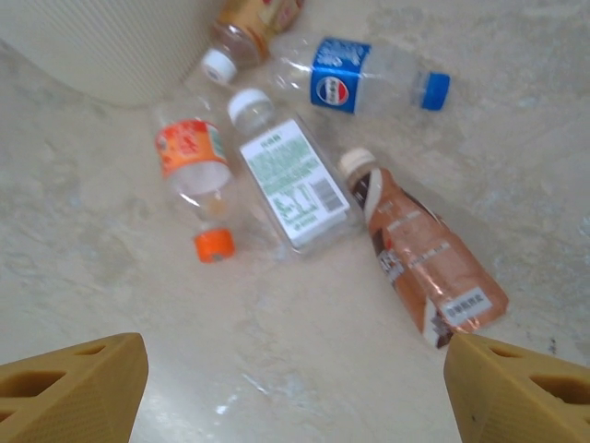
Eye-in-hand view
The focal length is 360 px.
Which side edge, left or right, could the blue cap @ (439, 82) reach only after the longer sideways trip?
left
If this photo were flipped upside down, would the brown bottle @ (449, 295) appear above the blue cap @ (439, 82)?
yes
